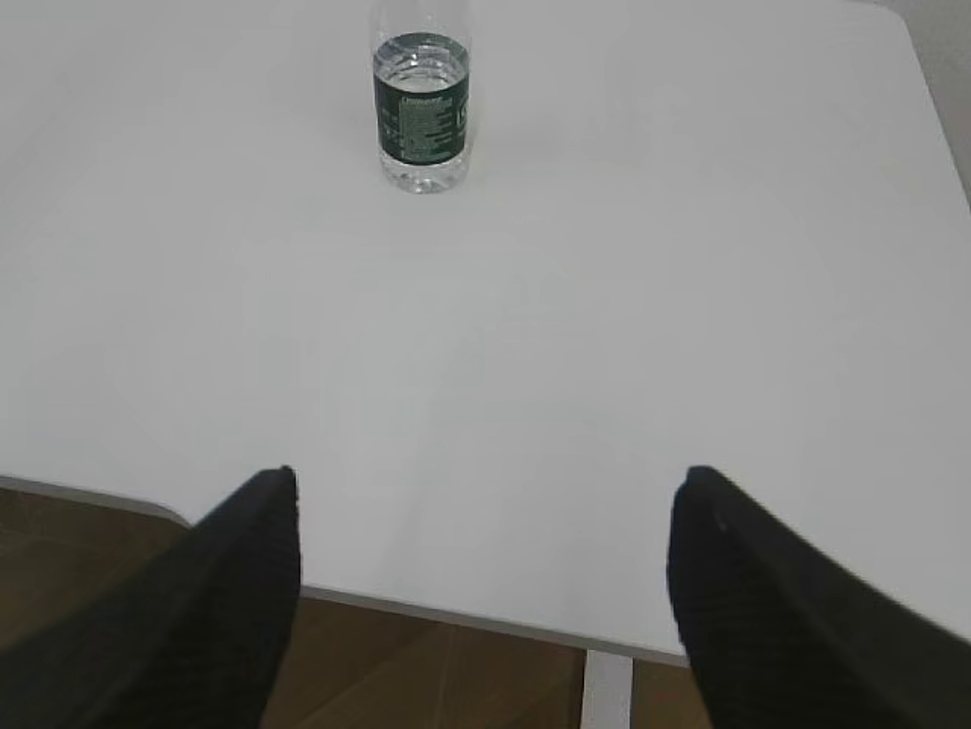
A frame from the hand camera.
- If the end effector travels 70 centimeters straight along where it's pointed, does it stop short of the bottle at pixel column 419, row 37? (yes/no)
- No
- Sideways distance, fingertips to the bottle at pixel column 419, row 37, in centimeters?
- 2.8 centimeters to the left
